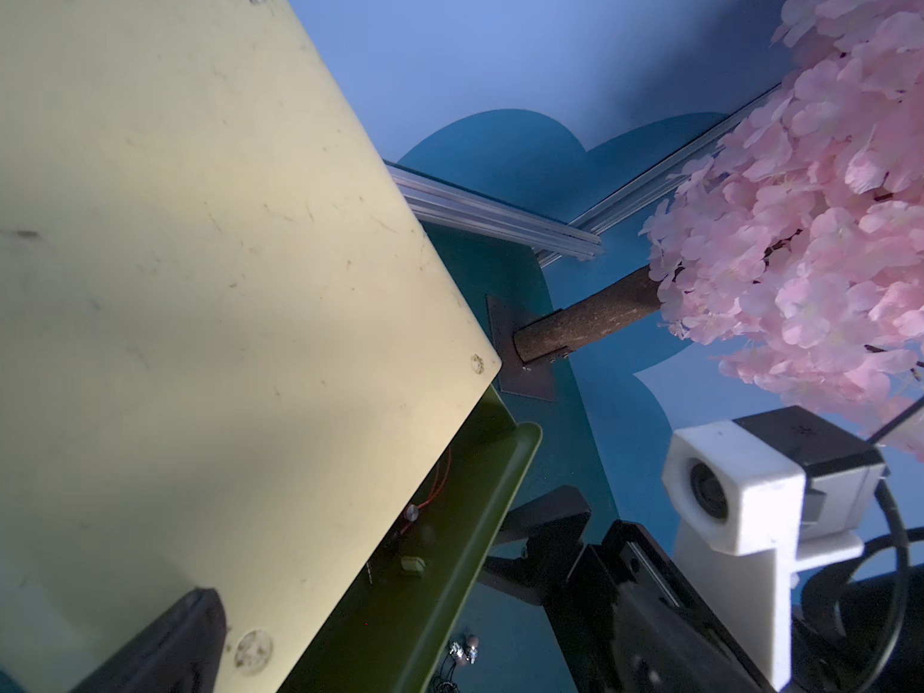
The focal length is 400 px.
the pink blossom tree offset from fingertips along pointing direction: 10 in
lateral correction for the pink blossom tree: Right
